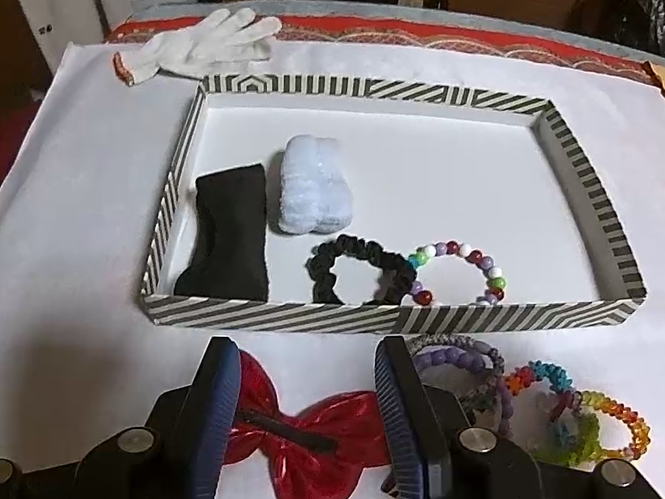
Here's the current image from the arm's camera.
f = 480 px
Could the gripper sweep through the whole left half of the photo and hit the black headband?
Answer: yes
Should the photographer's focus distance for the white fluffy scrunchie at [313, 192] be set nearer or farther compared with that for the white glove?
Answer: nearer
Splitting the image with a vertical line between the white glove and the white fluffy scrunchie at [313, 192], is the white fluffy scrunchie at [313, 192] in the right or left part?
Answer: right
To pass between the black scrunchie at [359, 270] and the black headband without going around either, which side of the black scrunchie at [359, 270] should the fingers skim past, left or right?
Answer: left
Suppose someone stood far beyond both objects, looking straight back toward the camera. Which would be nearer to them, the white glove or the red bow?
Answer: the white glove
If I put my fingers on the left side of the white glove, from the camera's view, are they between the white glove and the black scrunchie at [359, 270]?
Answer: no
